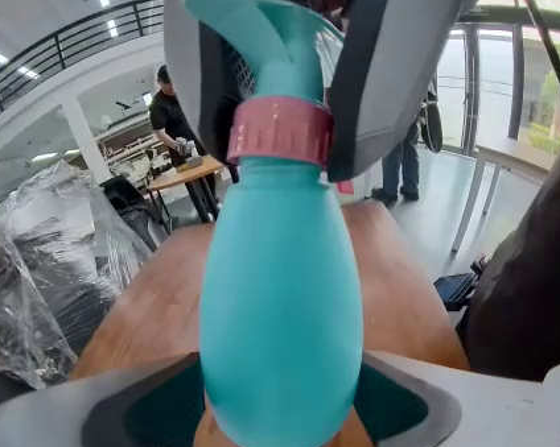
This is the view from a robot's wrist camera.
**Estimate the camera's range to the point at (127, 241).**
0.638 m

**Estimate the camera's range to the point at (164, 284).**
0.359 m

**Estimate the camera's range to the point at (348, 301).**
0.059 m

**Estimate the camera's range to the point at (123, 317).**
0.294 m

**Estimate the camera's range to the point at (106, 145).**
2.935 m

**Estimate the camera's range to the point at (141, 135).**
3.311 m

